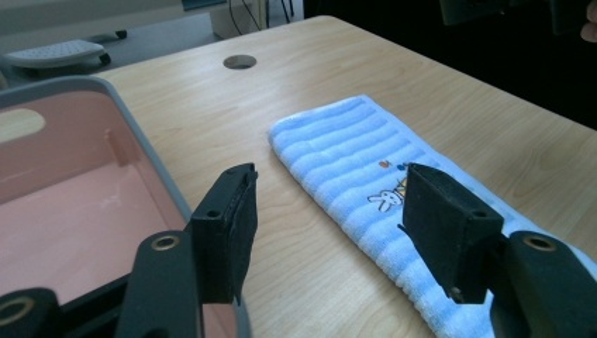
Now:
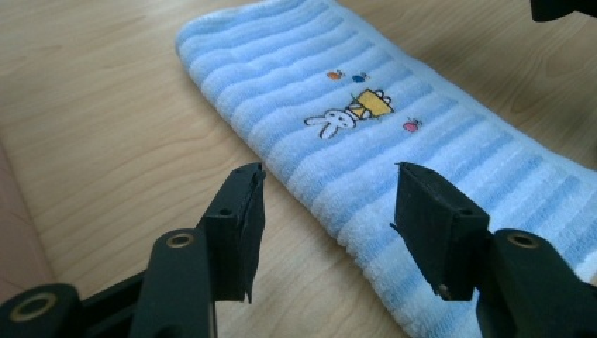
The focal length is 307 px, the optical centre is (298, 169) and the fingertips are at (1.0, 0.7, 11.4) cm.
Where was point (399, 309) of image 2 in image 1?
[440, 329]
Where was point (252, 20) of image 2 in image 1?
[322, 119]
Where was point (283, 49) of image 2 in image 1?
[346, 142]
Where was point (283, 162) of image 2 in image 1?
[356, 227]
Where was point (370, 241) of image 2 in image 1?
[420, 283]
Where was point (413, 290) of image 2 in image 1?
[450, 317]
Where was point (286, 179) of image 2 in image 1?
[358, 239]
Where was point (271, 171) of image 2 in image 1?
[345, 232]
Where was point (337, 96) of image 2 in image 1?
[387, 180]
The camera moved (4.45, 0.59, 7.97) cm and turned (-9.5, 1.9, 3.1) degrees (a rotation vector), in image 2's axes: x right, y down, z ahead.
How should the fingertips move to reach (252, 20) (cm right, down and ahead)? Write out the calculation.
Match in image 1: (322, 119)
Lens distortion: small
With the camera's turn undone = (322, 119) rotated by (9.5, -1.9, -3.1) degrees = (308, 64)
Parallax in x = 308 - 252 = 56 px
Pixels from centre = 308 - 298 = 10 px
Depth = (focal length * move right - pixels from centre * move ahead) / parallax = (307 * 4.45 - 10 * 7.97) / 56 = (1366.15 - 79.7) / 56 = 1286.45 / 56 = 23.0 cm
Right of the camera = (x - centre x) * depth / focal length = (252 - 298) * 23.0 / 307 = -3.4 cm
Down from the camera = (y - centre y) * depth / focal length = (20 - 169) * 23.0 / 307 = -11.2 cm
From the fingertips = (right, down, depth) - fingertips = (-3.4, -11.2, 23.0) - (1.0, 0.7, 11.4) = (-4.4, -11.9, 11.6) cm
Between the fingers? no
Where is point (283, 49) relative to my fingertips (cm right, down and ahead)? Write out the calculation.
Match in image 1: (346, 142)
Lens distortion: small
With the camera's turn undone = (346, 142) rotated by (9.5, -1.9, -3.1) degrees = (334, 87)
Parallax in x = 334 - 283 = 51 px
Pixels from centre = 334 - 298 = 36 px
Depth = (focal length * move right - pixels from centre * move ahead) / parallax = (307 * 4.45 - 36 * 7.97) / 51 = (1366.15 - 286.92) / 51 = 1079.23 / 51 = 21.2 cm
Right of the camera = (x - centre x) * depth / focal length = (283 - 298) * 21.2 / 307 = -1.0 cm
Down from the camera = (y - centre y) * depth / focal length = (49 - 169) * 21.2 / 307 = -8.3 cm
From the fingertips = (right, down, depth) - fingertips = (-1.0, -8.3, 21.2) - (1.0, 0.7, 11.4) = (-2.0, -9.0, 9.8) cm
Between the fingers? no
